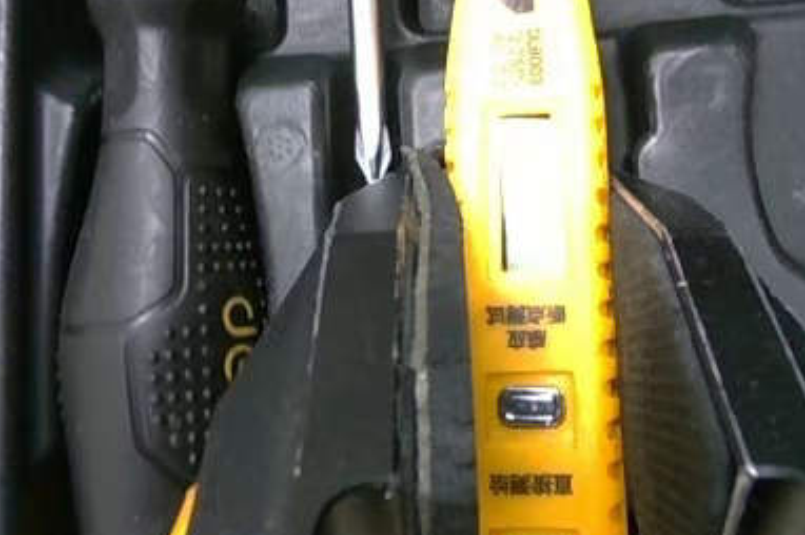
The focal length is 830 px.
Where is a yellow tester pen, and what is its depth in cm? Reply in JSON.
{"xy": [529, 186], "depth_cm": 9.1}
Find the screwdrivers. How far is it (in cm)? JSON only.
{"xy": [152, 270], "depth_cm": 9.6}
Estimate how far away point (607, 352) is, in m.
0.09
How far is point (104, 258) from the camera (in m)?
0.10
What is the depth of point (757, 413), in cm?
6.1
